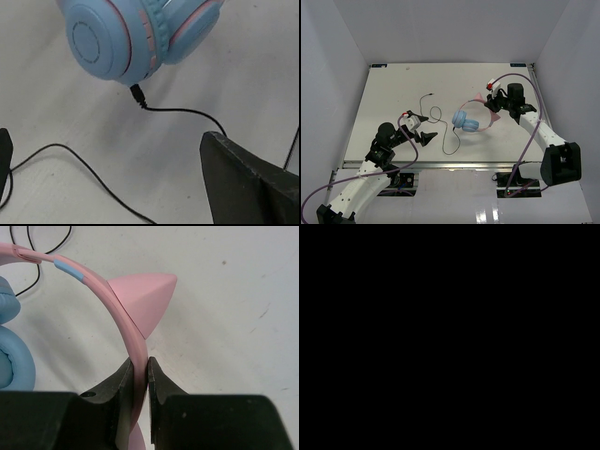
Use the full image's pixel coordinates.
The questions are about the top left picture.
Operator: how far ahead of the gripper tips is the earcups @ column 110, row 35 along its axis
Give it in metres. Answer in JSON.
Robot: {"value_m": 0.115}
